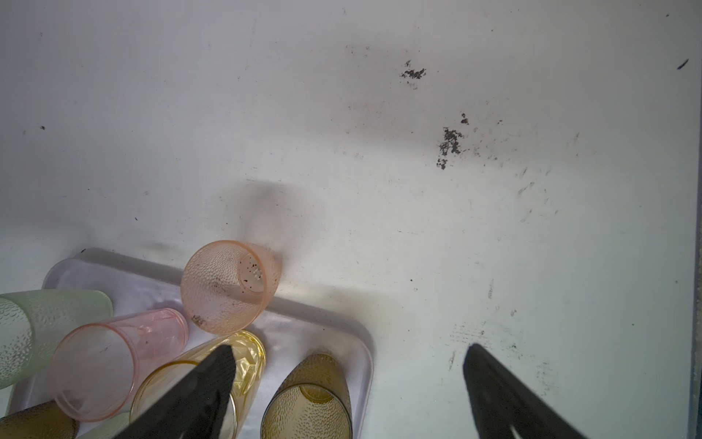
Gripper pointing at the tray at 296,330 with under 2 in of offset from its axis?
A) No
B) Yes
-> A
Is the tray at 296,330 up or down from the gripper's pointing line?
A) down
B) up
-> A
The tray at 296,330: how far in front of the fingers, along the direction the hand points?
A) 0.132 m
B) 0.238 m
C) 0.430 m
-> A
